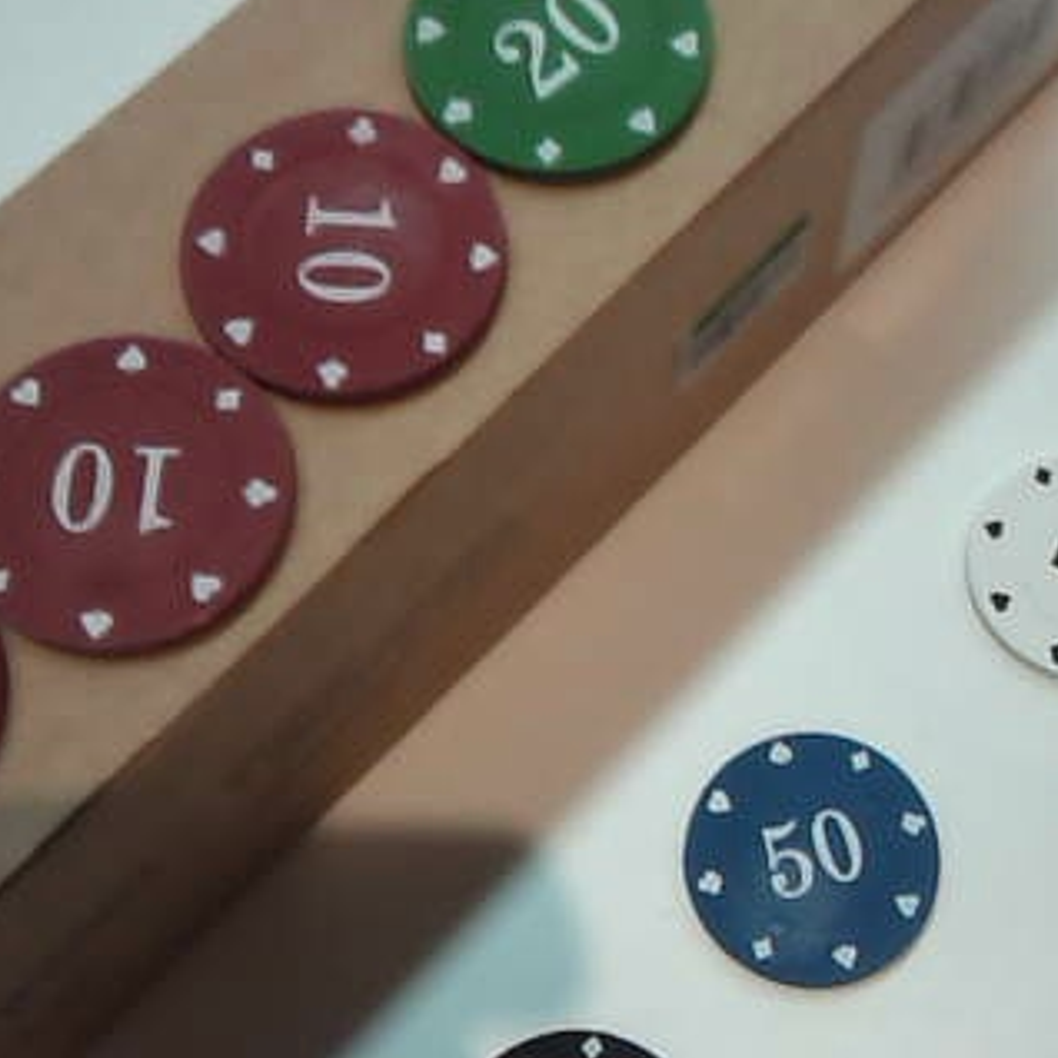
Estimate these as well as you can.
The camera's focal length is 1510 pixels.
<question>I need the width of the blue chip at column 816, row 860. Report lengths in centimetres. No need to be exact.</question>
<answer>around 4 centimetres</answer>
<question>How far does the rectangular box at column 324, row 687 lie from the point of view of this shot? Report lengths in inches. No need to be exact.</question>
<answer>around 8 inches</answer>
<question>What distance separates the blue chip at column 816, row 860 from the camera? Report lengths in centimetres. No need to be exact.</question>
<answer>around 23 centimetres</answer>
